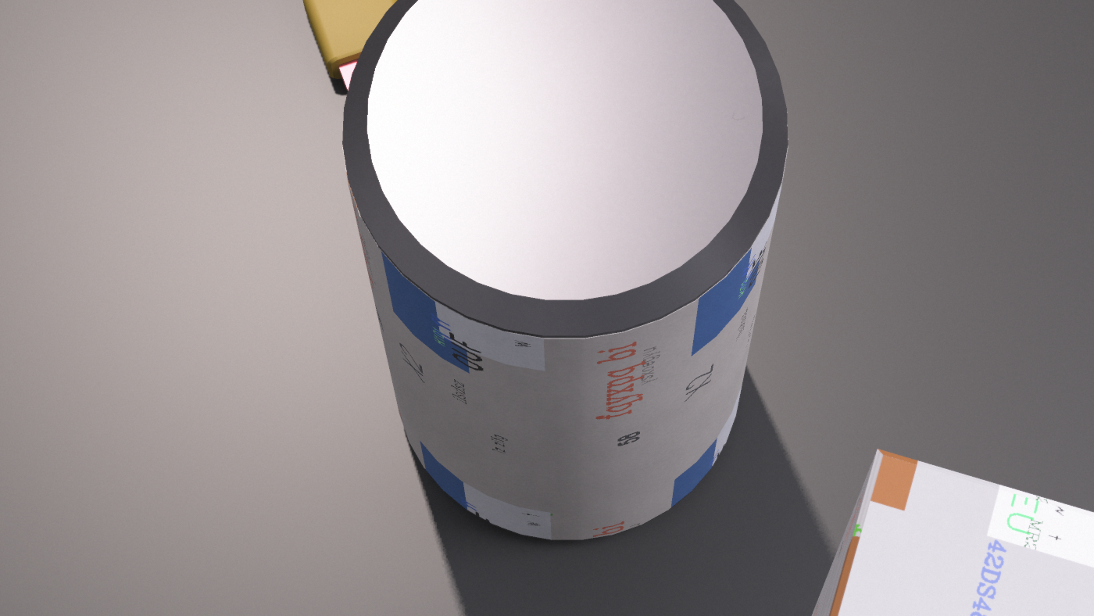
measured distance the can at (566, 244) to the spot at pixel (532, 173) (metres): 0.012
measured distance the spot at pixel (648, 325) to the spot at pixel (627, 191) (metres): 0.020
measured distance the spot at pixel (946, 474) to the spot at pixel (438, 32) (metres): 0.119
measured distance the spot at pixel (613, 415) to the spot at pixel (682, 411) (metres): 0.019
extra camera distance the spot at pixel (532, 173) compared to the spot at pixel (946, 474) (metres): 0.074
